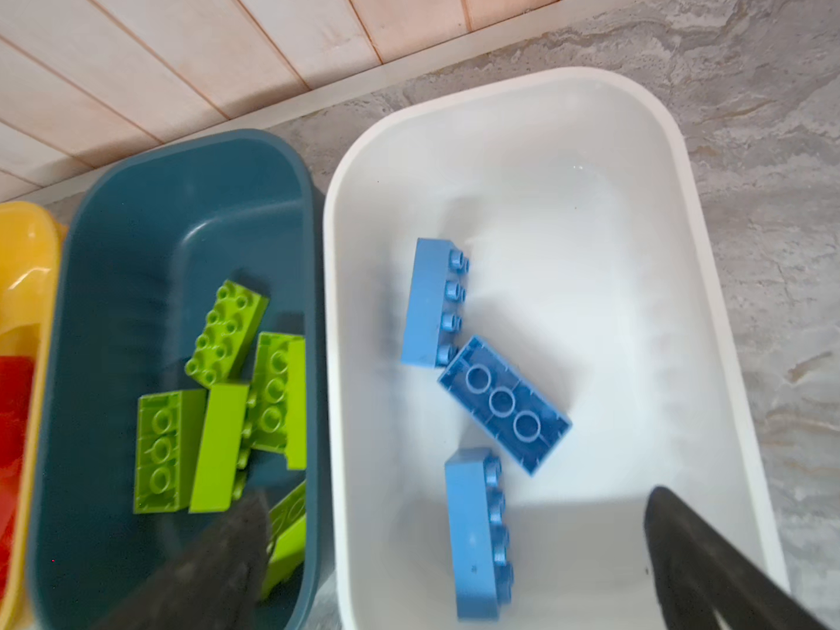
Question: In this image, is the skewed blue lego near (489, 387) narrower than 0.71 inches?
Answer: no

Question: How far is the dark teal container near (207, 211) to the skewed blue lego near (489, 387)?
Answer: 9 inches

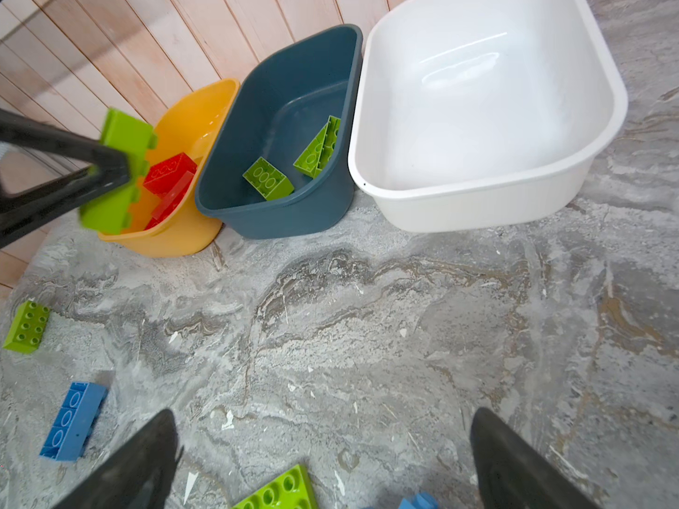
Question: In this image, is the blue lego near (81, 407) narrower than 3 inches?
Answer: yes

Question: How far is the white tub near (491, 100) to the dark teal container near (302, 85)?
Answer: 10 inches

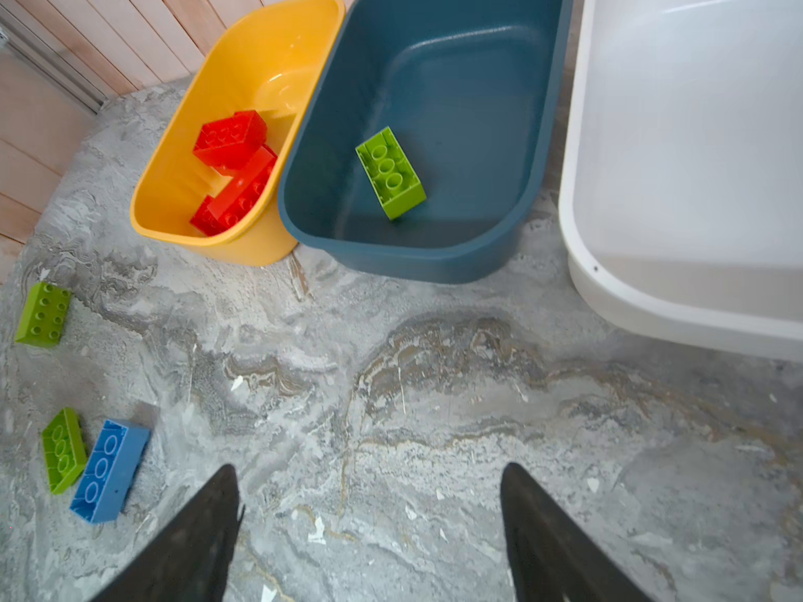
Question: In this image, is the lime green lego near (393, 179) narrower than 0.7 inches?
Answer: no

Question: How far is the lime green lego near (393, 179) to the blue lego near (117, 453)?
Answer: 12 inches

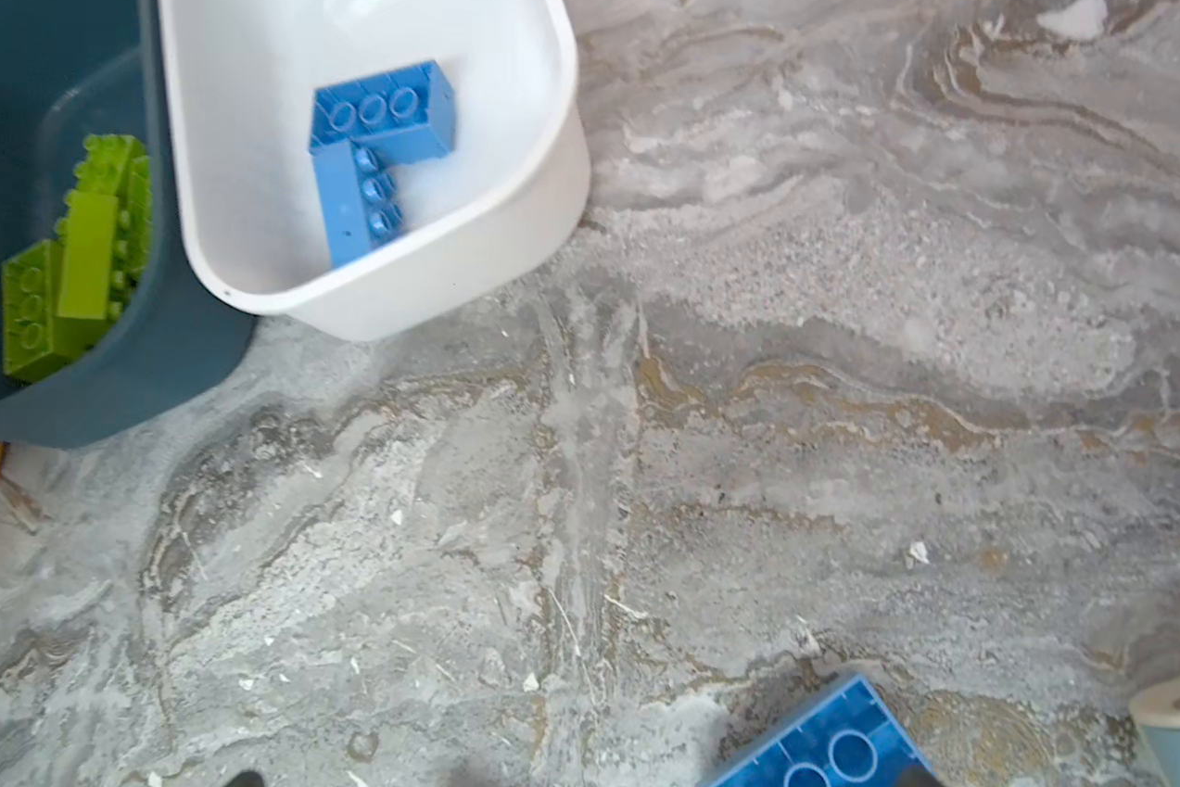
Question: How far is the dark teal container near (36, 60) to the light blue lego near (388, 110)?
Answer: 10 inches

